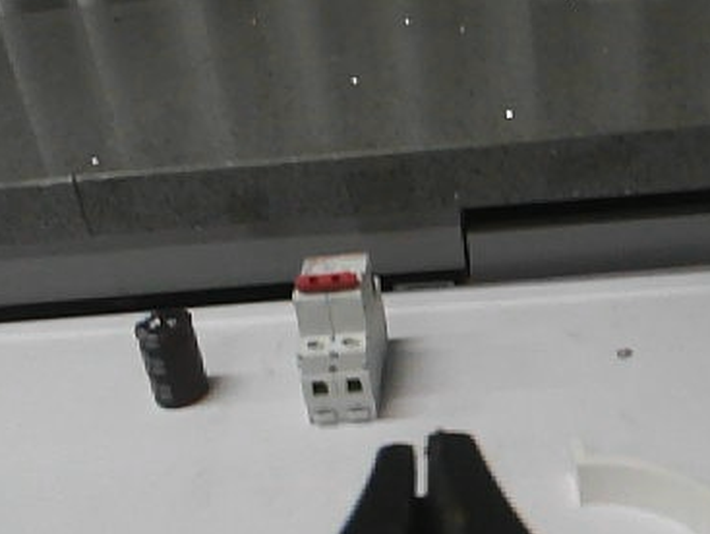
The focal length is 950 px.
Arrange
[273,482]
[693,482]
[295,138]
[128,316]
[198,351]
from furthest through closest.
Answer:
[128,316]
[295,138]
[198,351]
[273,482]
[693,482]

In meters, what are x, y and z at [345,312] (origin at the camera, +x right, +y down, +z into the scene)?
(-0.005, 0.023, 0.476)

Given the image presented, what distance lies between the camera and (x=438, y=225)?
22.84 inches

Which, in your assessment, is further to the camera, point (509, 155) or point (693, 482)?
point (509, 155)

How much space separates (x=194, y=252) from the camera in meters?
0.610

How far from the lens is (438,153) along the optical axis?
54.2 cm

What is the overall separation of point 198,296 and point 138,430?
13.6 centimetres

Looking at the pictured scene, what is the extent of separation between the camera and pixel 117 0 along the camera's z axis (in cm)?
110.5

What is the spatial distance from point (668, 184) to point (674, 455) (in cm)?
17.4

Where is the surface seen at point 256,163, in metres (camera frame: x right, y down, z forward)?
(-0.057, -0.060, 0.560)

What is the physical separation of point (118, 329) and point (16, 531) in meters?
0.184

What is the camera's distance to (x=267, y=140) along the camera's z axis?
592mm

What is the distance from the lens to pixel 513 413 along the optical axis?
474 mm

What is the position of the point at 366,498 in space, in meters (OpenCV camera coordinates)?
(0.001, 0.024, 0.098)

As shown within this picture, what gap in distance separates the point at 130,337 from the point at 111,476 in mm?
141

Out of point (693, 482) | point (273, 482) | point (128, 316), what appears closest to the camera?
point (693, 482)

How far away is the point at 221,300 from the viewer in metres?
0.629

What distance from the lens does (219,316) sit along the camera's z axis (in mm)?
614

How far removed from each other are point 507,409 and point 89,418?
227 millimetres

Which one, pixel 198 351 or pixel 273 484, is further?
pixel 198 351

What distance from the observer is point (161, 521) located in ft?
1.451

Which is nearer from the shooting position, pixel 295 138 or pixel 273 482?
pixel 273 482

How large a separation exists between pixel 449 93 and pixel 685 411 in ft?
0.893
